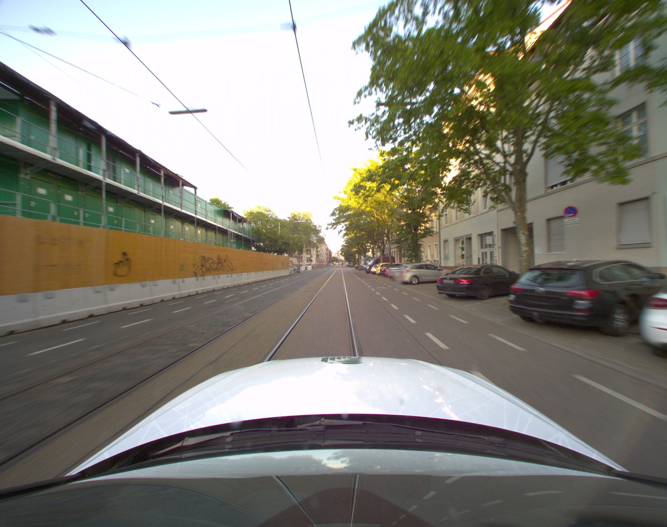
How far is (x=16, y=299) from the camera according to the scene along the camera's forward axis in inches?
257

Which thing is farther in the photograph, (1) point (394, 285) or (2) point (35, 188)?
(1) point (394, 285)

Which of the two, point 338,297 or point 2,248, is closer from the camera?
point 2,248

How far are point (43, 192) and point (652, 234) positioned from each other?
24.1m

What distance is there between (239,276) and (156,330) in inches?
595

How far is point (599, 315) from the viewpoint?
4.79 meters

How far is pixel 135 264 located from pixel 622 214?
63.4 ft

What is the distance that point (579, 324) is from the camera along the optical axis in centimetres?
500

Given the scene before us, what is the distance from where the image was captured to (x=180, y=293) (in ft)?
42.5

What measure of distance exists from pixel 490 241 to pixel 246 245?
37.4 metres

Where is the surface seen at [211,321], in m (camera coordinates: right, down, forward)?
(-3.67, 1.69, 7.24)

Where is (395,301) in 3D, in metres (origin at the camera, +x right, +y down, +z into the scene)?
(2.39, 1.60, 10.35)

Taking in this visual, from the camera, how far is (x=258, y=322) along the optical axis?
6891 mm

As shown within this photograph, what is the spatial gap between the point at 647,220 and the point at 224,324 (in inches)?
568

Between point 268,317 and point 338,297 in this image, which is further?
point 338,297

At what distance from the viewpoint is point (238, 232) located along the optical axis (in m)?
35.2

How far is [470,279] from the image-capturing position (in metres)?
9.55

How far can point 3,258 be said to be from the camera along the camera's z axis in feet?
20.5

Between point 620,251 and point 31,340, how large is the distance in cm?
1851

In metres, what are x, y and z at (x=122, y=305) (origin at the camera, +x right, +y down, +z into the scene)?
(-8.22, 1.65, 9.50)

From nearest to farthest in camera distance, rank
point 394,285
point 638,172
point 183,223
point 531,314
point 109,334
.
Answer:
1. point 531,314
2. point 109,334
3. point 638,172
4. point 394,285
5. point 183,223

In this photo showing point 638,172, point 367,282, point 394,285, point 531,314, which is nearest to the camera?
point 531,314

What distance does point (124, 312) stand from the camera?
30.8 ft
